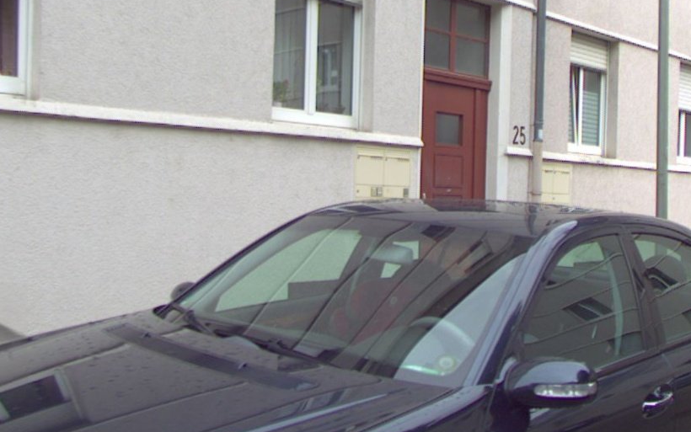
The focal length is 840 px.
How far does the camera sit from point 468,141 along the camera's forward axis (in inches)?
358

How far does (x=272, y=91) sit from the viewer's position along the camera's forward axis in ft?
22.6

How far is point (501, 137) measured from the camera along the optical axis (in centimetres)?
923

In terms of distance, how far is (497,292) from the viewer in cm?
460

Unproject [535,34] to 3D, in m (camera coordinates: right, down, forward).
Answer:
(2.18, -2.01, 9.61)

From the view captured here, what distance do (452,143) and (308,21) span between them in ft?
7.33

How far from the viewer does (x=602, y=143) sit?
1118 centimetres

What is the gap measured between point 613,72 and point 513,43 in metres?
2.54

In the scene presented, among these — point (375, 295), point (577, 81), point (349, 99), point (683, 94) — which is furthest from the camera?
point (683, 94)

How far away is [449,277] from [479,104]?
560cm

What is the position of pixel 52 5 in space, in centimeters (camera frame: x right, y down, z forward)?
(-197, -136, 556)

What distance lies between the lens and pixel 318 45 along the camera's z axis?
7482 millimetres

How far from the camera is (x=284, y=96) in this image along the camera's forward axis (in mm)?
7445

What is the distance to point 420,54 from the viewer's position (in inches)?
322

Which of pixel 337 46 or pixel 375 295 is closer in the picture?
pixel 375 295

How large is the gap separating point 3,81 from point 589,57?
7.59m

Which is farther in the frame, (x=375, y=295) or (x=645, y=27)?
(x=645, y=27)

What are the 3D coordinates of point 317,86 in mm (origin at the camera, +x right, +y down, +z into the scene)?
(-272, -1183, 7914)

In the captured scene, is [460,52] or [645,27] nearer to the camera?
[460,52]

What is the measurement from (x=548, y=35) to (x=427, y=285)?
6.88m

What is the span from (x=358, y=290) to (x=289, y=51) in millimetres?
4429

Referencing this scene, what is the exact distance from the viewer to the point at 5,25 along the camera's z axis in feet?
19.5

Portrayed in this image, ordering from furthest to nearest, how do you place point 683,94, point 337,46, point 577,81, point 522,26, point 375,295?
point 683,94 → point 577,81 → point 522,26 → point 337,46 → point 375,295
